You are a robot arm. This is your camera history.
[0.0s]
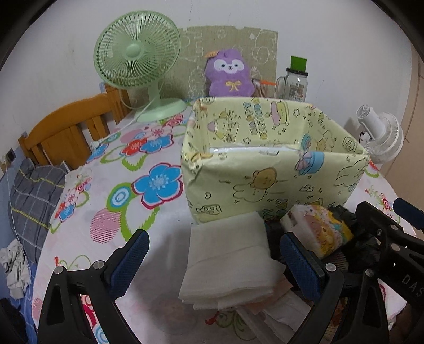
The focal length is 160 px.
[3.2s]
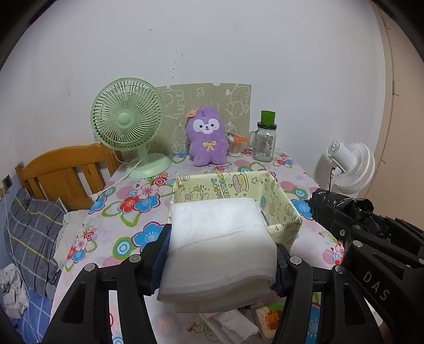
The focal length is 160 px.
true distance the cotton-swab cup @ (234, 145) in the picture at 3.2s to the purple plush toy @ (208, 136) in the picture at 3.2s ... 4.7 inches.
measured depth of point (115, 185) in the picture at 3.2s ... 18.7 inches.
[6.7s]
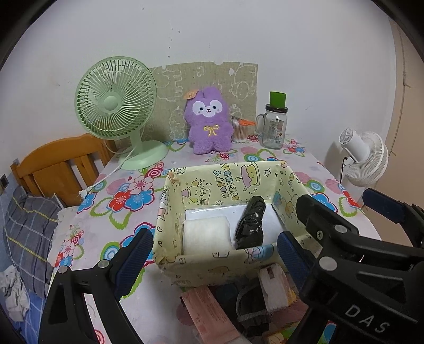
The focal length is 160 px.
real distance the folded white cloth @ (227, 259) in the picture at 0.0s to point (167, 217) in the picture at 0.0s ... 4.3 inches.
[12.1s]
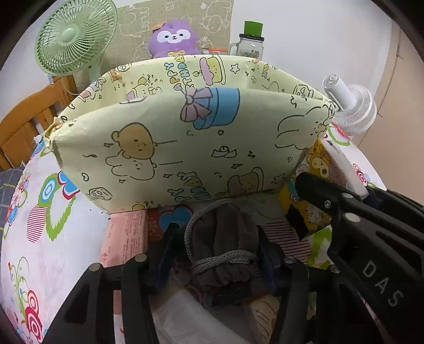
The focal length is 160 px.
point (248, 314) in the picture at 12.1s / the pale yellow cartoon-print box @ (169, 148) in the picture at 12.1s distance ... 4.4 inches.
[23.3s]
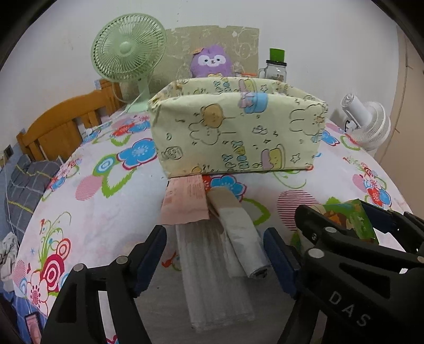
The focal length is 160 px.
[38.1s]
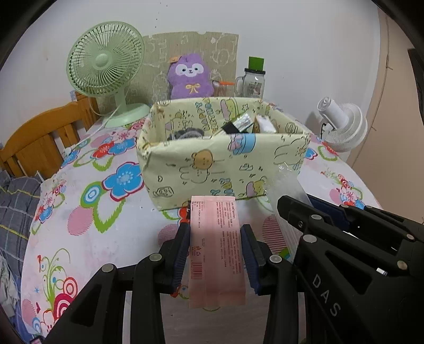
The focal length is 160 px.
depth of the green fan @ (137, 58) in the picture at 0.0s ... 9.9 inches.
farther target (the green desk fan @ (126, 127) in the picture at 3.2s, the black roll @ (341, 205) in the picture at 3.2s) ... The green desk fan.
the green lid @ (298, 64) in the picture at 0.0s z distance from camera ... 13.4 inches.
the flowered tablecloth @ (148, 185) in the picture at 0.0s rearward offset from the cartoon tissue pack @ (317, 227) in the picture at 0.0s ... 5.2 inches.
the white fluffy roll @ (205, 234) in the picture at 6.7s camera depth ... 9.0 inches.
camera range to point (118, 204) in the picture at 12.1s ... 4.5 inches.
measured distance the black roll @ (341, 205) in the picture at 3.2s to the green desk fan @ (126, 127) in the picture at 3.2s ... 18.3 inches.
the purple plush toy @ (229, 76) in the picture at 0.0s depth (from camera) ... 15.5 inches.
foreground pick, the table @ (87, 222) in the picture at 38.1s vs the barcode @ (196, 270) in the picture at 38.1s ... The barcode.
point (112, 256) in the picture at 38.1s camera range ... 6.1 inches.
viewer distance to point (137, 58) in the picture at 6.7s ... 14.9 inches.
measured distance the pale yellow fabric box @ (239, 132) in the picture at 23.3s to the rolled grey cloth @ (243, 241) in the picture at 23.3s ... 4.0 inches.
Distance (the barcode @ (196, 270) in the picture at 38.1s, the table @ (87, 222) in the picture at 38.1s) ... 7.5 inches.
